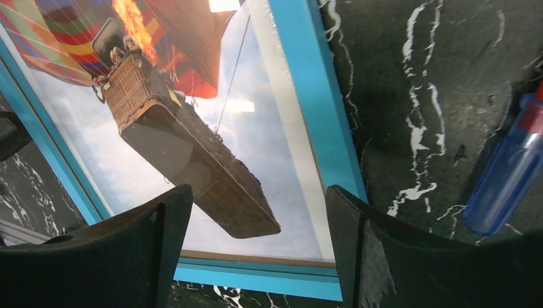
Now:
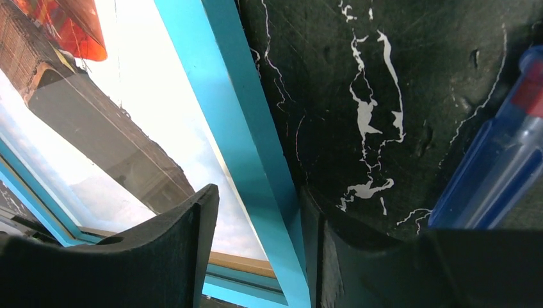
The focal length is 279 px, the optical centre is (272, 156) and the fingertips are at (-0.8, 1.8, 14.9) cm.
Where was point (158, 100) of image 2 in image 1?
[252, 127]
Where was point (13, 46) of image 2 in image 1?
[130, 87]
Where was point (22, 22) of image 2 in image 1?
[147, 70]
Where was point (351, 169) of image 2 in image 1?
[404, 176]
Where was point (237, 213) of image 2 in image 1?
[304, 218]
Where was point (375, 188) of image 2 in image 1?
[422, 191]
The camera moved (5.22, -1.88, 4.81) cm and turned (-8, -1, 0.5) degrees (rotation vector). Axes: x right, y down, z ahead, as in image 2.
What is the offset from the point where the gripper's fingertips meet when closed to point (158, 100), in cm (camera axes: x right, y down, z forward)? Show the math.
In image 1: (252, 127)
Lens distortion: small
Without the rotation = (252, 127) rotated by (8, 1, -0.5) degrees = (256, 87)
Parallax in x = 256 - 158 = 98 px
Pixels from centre = 256 - 272 = -16 px
Depth = (focal length · move right - pixels from centre · move ahead) / parallax = (279 · 5.22 - (-16) · 4.81) / 98 = (1456.38 - (-76.96)) / 98 = 1533.34 / 98 = 15.6 cm
Right of the camera = (x - centre x) · depth / focal length = (158 - 272) · 15.6 / 279 = -6.4 cm
Down from the camera = (y - centre y) · depth / focal length = (100 - 156) · 15.6 / 279 = -3.1 cm
From the fingertips = (right, down, depth) - fingertips = (-6.4, -3.1, 15.6) - (-0.8, 1.8, 14.9) = (-5.6, -4.9, 0.7) cm
Would the fingertips close on that exact spot? no
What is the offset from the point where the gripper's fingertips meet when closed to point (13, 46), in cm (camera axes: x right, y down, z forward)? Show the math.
In image 1: (130, 87)
Lens distortion: small
Without the rotation = (130, 87) rotated by (8, 1, -0.5) degrees = (129, 46)
Parallax in x = 129 - 13 = 116 px
Pixels from centre = 129 - 272 = -143 px
Depth = (focal length · move right - pixels from centre · move ahead) / parallax = (279 · 5.22 - (-143) · 4.81) / 116 = (1456.38 - (-687.83)) / 116 = 2144.21 / 116 = 18.5 cm
Right of the camera ≈ -17.4 cm
Down from the camera ≈ -7.4 cm
From the fingertips = (right, down, depth) - fingertips = (-17.4, -7.4, 18.5) - (-0.8, 1.8, 14.9) = (-16.6, -9.2, 3.6) cm
Would the fingertips close on that exact spot? no
